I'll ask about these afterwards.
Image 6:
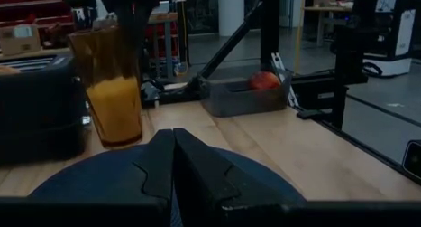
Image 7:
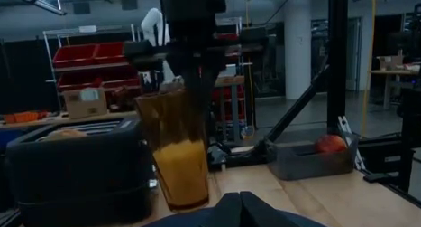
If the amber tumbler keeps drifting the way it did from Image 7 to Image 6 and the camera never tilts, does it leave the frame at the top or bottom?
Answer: top
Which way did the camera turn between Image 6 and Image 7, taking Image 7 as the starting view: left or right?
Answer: right
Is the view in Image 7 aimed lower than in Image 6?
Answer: no
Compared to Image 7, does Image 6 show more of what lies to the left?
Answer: no
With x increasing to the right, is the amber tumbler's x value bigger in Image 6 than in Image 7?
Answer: no
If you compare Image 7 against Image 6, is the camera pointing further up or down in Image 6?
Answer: down
